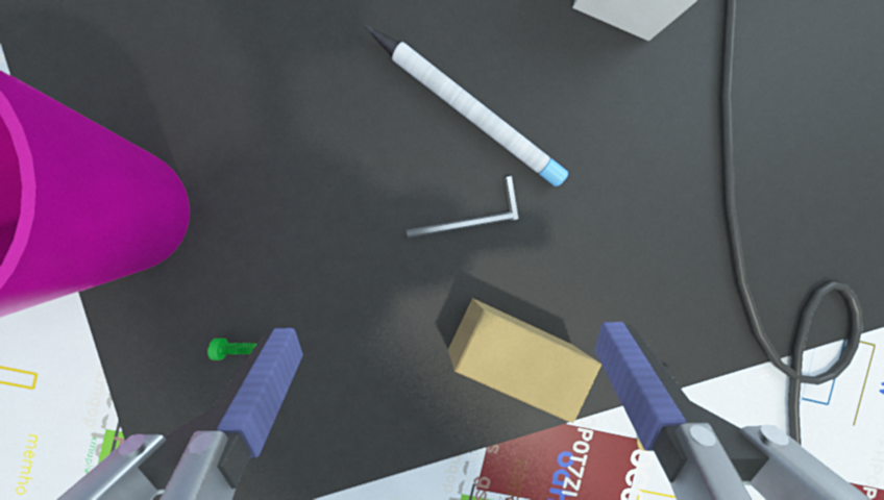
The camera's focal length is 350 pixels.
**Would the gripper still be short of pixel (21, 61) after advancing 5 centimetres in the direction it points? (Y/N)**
Y

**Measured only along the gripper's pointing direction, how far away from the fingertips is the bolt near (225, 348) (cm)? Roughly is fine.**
3

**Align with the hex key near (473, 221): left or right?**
right

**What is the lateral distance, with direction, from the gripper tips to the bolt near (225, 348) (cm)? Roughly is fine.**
10 left

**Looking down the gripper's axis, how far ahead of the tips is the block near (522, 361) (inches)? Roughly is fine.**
1

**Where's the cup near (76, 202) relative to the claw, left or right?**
left

